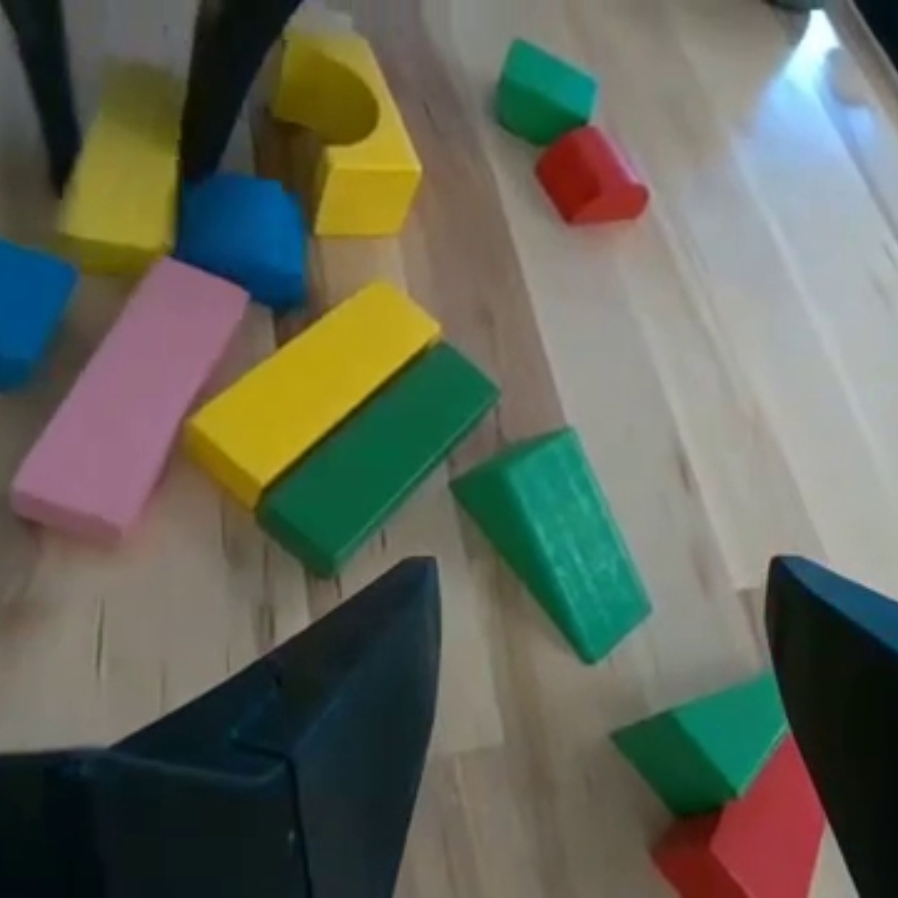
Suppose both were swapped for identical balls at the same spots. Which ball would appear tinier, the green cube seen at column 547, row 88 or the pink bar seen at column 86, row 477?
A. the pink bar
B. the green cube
B.
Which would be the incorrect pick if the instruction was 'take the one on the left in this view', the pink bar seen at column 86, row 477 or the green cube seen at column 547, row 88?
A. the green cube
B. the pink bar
A.
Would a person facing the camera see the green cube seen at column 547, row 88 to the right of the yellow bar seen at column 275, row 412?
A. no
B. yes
A.
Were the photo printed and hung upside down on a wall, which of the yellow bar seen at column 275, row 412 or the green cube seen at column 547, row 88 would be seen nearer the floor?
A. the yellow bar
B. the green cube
B.
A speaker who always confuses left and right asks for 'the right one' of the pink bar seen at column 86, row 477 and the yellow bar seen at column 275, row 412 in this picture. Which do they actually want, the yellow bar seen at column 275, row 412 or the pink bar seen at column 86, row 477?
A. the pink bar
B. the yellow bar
A.
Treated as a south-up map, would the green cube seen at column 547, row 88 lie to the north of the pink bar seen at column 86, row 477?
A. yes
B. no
B.
